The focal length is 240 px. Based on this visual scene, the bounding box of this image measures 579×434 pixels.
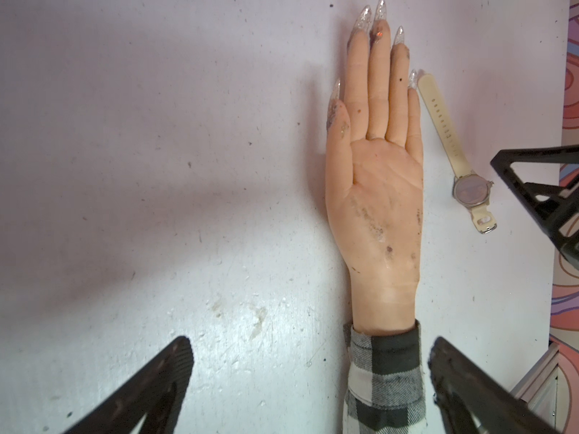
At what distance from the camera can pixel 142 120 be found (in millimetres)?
120

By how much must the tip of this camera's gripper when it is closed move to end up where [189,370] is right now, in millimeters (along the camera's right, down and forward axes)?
(-45, 7, 3)

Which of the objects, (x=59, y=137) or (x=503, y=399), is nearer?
(x=503, y=399)

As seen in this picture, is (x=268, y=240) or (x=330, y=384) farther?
(x=330, y=384)

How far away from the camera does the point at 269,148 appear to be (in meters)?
0.150

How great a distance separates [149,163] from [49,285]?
0.063 meters

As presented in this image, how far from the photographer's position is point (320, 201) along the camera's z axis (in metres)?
0.171

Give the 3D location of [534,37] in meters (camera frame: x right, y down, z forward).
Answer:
(0.359, -0.246, 0.326)

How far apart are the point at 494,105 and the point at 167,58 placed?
355mm

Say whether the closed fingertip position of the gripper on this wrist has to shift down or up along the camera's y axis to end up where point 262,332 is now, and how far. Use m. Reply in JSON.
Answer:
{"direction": "down", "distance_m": 0.021}

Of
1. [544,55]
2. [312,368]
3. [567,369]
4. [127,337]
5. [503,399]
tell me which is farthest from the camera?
[567,369]

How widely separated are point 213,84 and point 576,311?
0.744m

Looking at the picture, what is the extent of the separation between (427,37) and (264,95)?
0.594 ft

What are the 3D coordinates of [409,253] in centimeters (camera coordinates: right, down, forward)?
(8.3, 2.3, 16.1)

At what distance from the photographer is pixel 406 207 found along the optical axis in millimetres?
162

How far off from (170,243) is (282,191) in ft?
0.225

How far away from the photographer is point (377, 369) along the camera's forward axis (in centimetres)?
16.0

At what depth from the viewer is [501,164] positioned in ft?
0.688

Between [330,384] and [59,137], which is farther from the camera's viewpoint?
[330,384]

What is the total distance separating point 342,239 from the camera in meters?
0.153

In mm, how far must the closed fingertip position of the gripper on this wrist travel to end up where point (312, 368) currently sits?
101

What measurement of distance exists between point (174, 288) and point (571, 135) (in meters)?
0.721

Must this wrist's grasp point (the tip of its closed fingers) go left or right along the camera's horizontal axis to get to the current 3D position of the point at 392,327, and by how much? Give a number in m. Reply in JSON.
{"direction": "right", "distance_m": 0.065}

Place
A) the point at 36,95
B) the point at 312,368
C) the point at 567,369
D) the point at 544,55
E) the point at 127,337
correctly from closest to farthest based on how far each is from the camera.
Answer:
1. the point at 36,95
2. the point at 127,337
3. the point at 312,368
4. the point at 544,55
5. the point at 567,369

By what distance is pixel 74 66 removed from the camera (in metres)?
0.107

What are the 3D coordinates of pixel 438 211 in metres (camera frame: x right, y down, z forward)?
(0.154, -0.005, 0.241)

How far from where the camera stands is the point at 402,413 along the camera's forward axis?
0.157 meters
